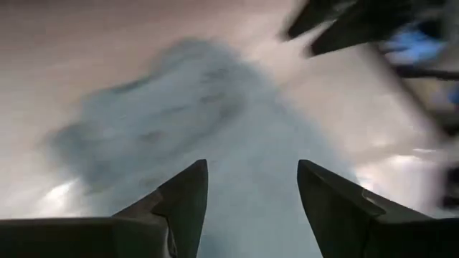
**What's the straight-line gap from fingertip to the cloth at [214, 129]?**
The cloth at [214, 129] sits 7.7 inches from the gripper's fingertips.

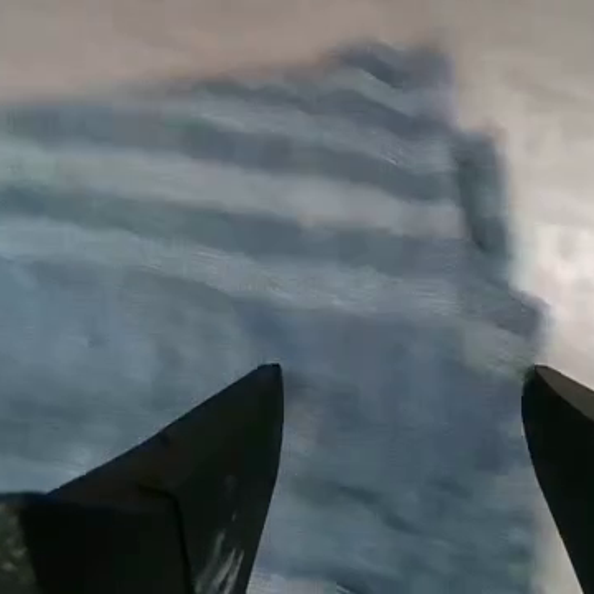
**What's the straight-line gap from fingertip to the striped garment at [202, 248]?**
The striped garment at [202, 248] sits 2.6 inches from the gripper's fingertips.

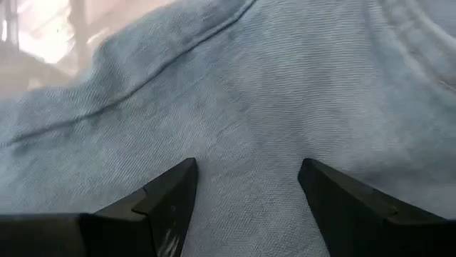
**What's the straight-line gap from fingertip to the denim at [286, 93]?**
The denim at [286, 93] sits 1.6 inches from the gripper's fingertips.

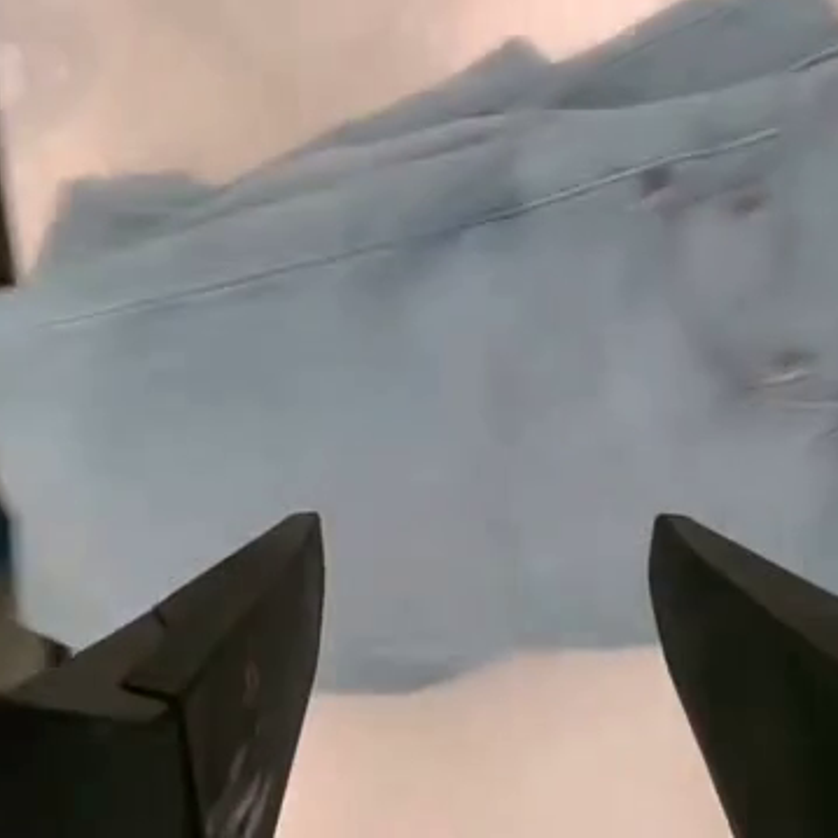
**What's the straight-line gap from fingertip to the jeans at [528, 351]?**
The jeans at [528, 351] sits 9.7 inches from the gripper's fingertips.

